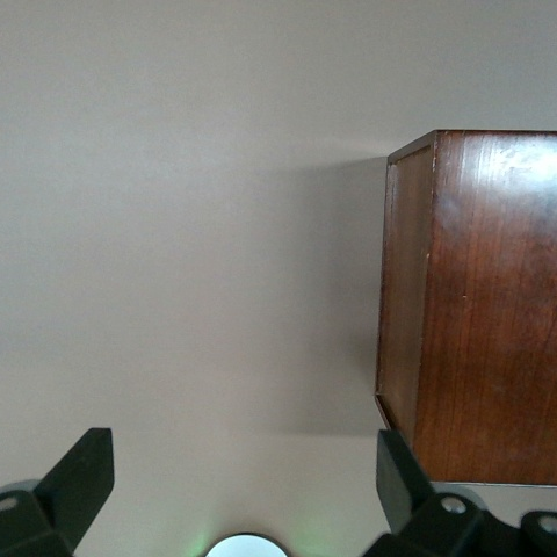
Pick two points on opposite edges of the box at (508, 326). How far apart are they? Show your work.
Actual size ≈ 33.9 cm
Edge pixels: (507, 481), (511, 131)
Apparent size = √((511 - 507)² + (481 - 131)²) = 350 px
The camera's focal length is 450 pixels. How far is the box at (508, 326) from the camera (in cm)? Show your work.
Distance = focal length · actual size / apparent size = 450 · 33.9 / 350 = 43.6 cm
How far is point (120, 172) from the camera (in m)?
0.626
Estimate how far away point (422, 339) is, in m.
0.431
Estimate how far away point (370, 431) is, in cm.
67.1
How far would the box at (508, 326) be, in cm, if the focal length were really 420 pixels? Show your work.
Distance = focal length · actual size / apparent size = 420 · 33.9 / 350 = 40.7 cm
